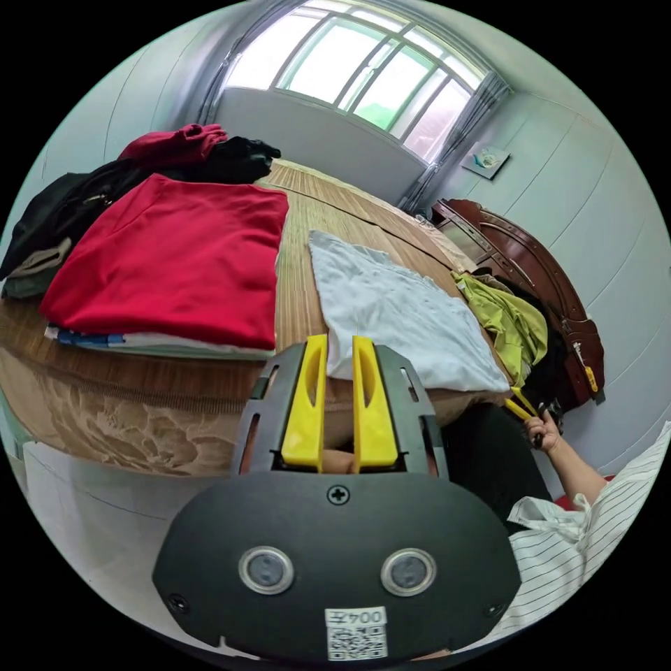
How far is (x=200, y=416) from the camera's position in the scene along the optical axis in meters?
0.194

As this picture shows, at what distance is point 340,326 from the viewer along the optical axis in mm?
340

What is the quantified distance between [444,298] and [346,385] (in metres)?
0.653

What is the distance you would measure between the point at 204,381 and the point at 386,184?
3.312m

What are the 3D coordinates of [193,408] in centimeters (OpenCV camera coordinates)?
(-16.7, 7.8, 18.6)

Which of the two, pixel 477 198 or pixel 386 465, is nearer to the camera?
pixel 386 465

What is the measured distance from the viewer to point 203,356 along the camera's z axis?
21.6 centimetres

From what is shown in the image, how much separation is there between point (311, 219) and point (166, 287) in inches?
23.74

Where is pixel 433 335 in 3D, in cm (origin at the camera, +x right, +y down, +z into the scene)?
(26.1, -1.6, 49.7)

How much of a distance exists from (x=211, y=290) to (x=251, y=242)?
0.157m

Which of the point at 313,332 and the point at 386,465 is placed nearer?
the point at 386,465

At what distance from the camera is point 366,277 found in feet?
1.607

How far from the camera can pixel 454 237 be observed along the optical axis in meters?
1.962

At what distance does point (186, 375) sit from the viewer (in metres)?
0.200

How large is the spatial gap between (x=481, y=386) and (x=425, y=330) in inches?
8.86

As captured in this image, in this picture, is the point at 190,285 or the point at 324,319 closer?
the point at 190,285

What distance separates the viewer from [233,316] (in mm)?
215

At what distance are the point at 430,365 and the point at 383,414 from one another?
14.18 inches

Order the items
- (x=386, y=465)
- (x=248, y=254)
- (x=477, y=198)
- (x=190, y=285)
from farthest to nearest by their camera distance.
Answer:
(x=477, y=198)
(x=248, y=254)
(x=190, y=285)
(x=386, y=465)

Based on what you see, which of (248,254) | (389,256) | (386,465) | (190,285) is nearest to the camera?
(386,465)

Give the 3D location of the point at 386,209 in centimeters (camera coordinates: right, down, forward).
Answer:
(44.2, -119.0, 152.1)

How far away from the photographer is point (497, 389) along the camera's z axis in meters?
0.496

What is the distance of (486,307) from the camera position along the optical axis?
2.893 feet
